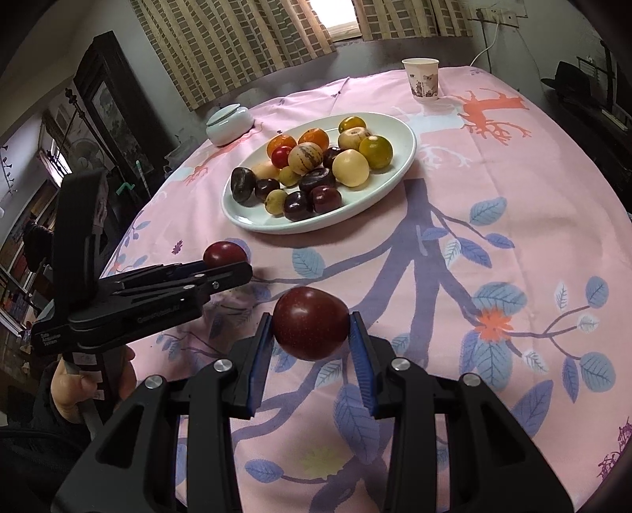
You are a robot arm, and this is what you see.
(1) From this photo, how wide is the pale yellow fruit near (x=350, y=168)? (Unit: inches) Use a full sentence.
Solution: The real-world width of the pale yellow fruit near (x=350, y=168) is close to 1.6 inches.
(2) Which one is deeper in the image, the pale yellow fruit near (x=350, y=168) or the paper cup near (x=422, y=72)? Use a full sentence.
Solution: Of the paper cup near (x=422, y=72) and the pale yellow fruit near (x=350, y=168), the camera is farther from the paper cup.
